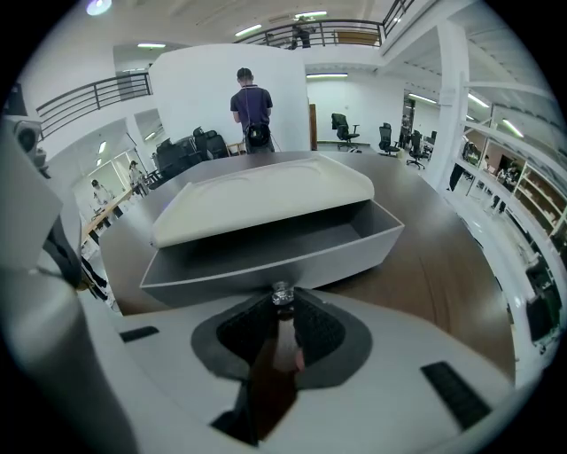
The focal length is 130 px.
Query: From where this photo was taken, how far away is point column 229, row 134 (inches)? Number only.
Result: 95.0
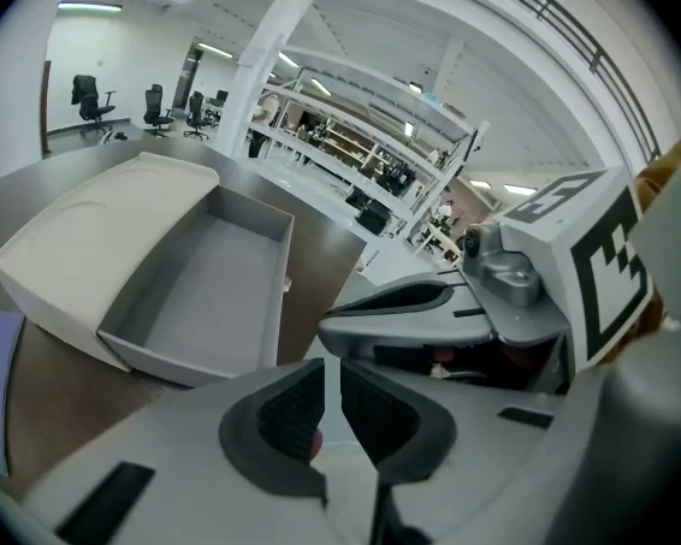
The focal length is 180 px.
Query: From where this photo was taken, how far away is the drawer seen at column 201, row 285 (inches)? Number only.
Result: 6.6
